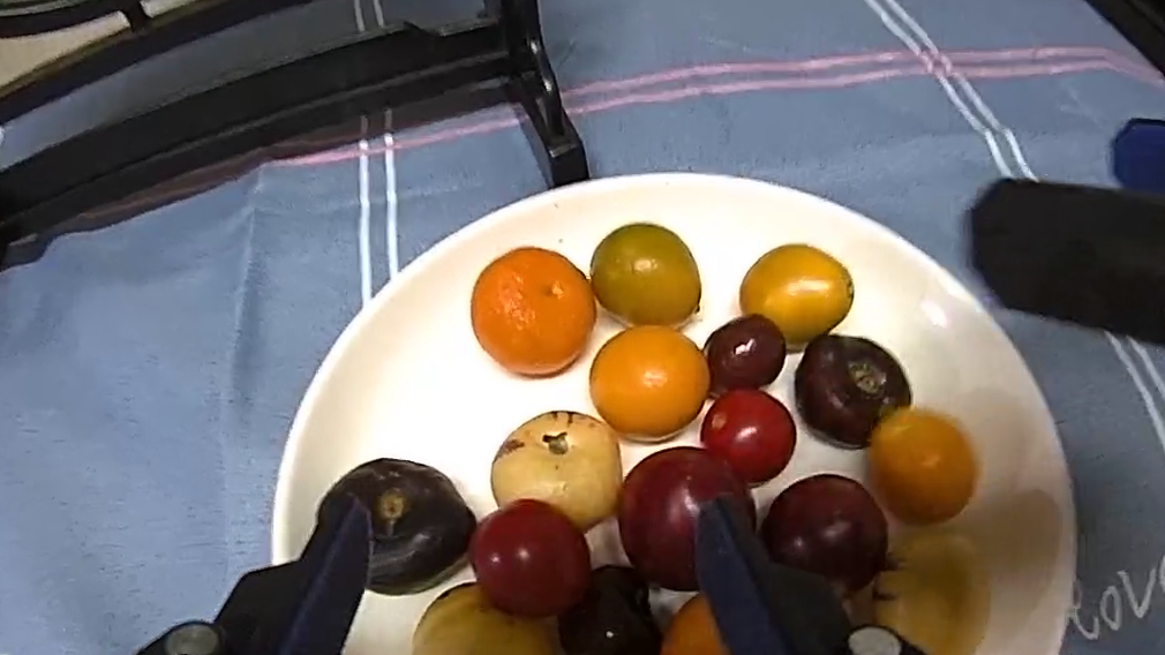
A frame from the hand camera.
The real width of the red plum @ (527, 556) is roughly 3.0 cm.
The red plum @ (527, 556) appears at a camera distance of 17.4 cm.
